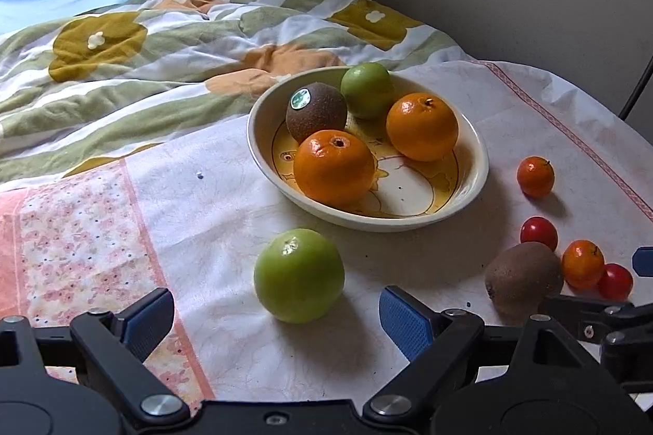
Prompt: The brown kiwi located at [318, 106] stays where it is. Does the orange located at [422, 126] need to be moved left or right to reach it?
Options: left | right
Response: left

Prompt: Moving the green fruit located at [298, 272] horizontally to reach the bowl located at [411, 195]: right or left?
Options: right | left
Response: right

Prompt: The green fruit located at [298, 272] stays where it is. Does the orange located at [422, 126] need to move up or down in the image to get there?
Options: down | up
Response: down

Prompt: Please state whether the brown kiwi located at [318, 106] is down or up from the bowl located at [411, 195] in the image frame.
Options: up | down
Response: up

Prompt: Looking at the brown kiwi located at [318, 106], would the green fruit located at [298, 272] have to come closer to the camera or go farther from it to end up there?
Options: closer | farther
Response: farther

